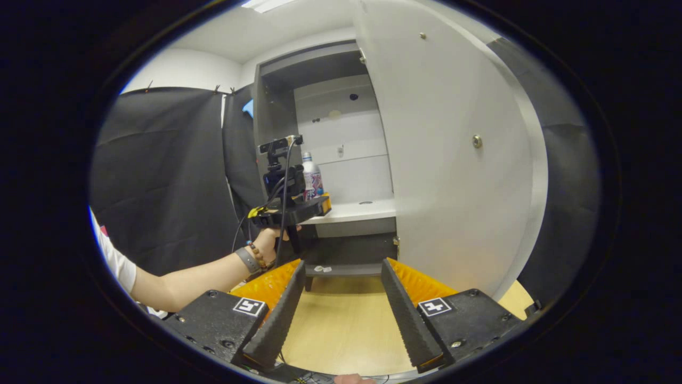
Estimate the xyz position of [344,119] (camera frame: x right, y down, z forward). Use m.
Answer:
(0.006, -0.367, 0.657)

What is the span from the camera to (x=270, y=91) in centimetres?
46.5

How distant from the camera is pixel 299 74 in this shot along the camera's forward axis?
51.1cm

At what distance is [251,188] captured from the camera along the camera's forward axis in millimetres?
1000

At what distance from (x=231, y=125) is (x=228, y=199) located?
23.09 inches

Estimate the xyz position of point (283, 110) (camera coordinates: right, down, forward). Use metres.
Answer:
(-0.227, -0.371, 0.555)

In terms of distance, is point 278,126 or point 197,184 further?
point 197,184

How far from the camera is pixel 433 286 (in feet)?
0.295

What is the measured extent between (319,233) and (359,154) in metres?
0.408

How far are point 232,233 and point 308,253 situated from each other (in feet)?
2.088

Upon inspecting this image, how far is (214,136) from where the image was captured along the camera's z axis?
80.3 cm

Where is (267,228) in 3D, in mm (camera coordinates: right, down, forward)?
(-144, 68, 299)

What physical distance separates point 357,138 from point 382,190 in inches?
10.34

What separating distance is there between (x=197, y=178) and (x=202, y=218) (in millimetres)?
266

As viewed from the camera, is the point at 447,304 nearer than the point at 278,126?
Yes

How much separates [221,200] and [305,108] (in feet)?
2.466

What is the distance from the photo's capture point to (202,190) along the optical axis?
0.752 m

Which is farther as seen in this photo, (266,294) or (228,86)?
(228,86)

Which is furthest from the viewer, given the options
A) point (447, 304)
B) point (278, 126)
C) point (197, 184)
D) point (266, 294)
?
point (197, 184)

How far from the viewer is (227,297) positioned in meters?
0.065

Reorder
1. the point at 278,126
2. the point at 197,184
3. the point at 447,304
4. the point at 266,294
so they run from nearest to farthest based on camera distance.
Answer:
the point at 447,304 → the point at 266,294 → the point at 278,126 → the point at 197,184

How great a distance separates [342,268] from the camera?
0.459 meters

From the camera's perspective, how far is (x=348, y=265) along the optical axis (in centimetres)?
46.8
